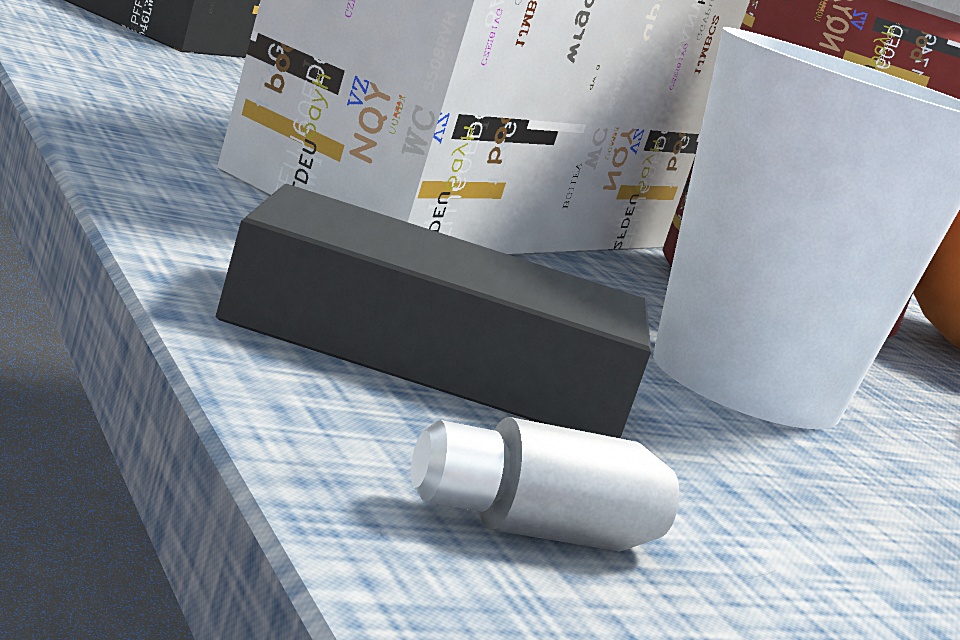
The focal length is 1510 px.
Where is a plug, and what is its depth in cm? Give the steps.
Position in the image: (548, 482)
Edge pixels: (412, 458), (678, 503)
Span in pixels = sqrt((678 - 412)^2 + (503 - 458)^2) = 270 px
Physical span ≈ 4.6 cm
Depth = focal length * physical span / span in pixels = 1510 * 4.6 / 270 = 25.7 cm
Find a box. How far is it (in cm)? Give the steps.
Position in the image: (437, 311)
Edge pixels: (234, 245), (642, 376)
Span in pixels = sqrt((642 - 234)^2 + (376 - 245)^2) = 429 px
Physical span ≈ 8.7 cm
Depth = focal length * physical span / span in pixels = 1510 * 8.7 / 429 = 30.6 cm
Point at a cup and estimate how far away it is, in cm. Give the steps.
Position in the image: (803, 227)
Edge pixels: (684, 210), (928, 262)
Span in pixels = sqrt((928 - 684)^2 + (262 - 210)^2) = 249 px
Physical span ≈ 5.8 cm
Depth = focal length * physical span / span in pixels = 1510 * 5.8 / 249 = 35.2 cm
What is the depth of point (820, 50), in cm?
42.8
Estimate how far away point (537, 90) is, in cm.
41.4
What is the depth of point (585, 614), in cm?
23.4
